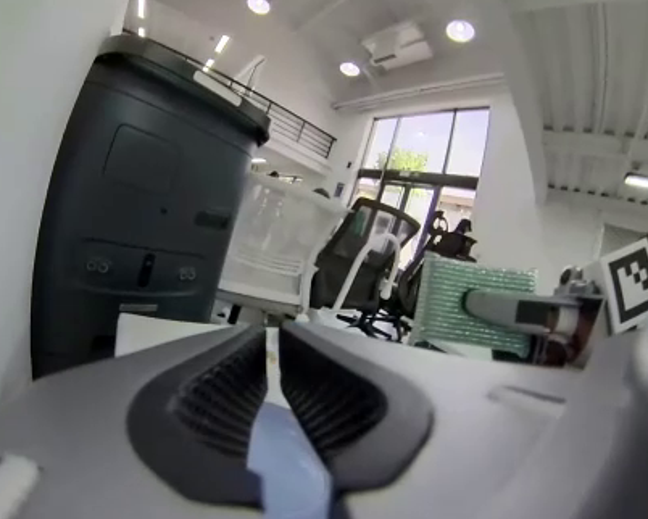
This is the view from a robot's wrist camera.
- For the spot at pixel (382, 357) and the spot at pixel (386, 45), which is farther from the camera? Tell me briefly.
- The spot at pixel (386, 45), by depth.
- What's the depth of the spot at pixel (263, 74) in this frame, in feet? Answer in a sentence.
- It's roughly 15.3 ft from the lens.
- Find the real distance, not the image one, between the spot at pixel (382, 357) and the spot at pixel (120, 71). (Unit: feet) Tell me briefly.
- roughly 1.9 ft
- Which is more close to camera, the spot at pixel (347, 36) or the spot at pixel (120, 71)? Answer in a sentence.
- Pretty sure it's the spot at pixel (120, 71).
